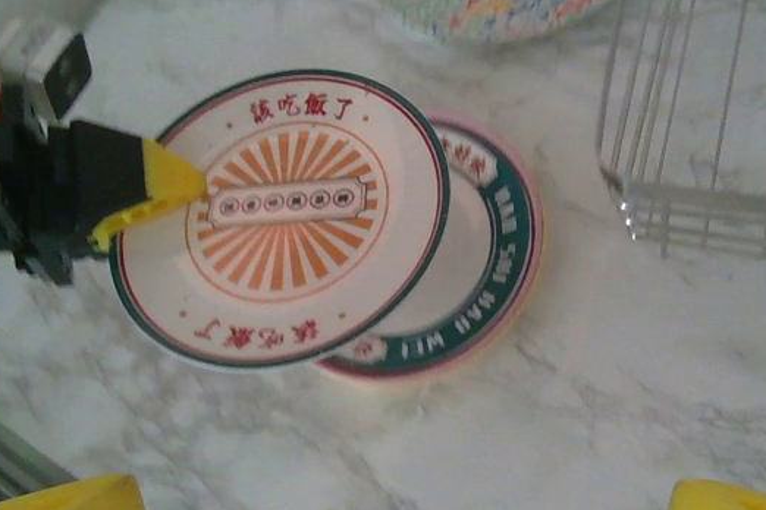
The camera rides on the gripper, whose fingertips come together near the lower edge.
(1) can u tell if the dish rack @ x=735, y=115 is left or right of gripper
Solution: right
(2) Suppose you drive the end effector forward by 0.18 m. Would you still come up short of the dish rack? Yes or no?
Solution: yes
